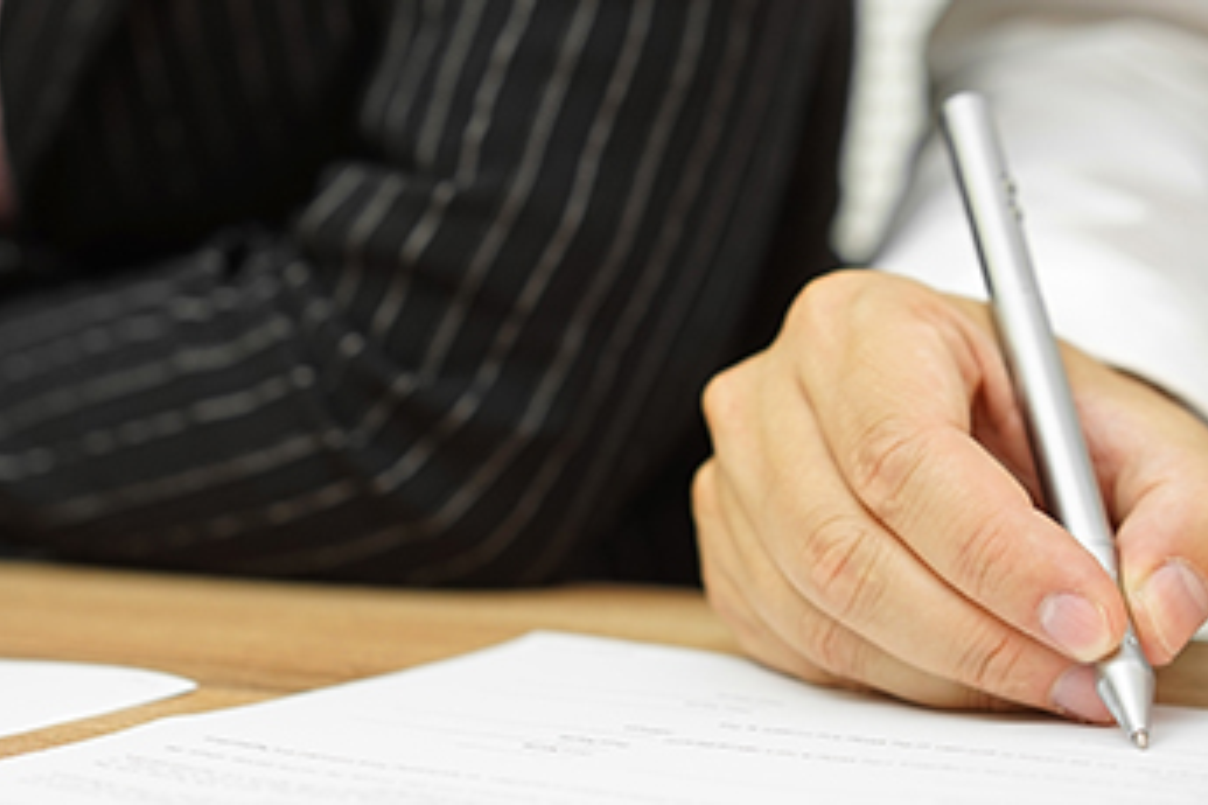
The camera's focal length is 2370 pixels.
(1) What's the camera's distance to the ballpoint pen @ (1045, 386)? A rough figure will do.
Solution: about 456 mm
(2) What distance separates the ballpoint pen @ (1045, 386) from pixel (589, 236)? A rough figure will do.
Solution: about 174 mm
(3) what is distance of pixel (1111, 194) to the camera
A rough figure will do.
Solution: about 582 mm
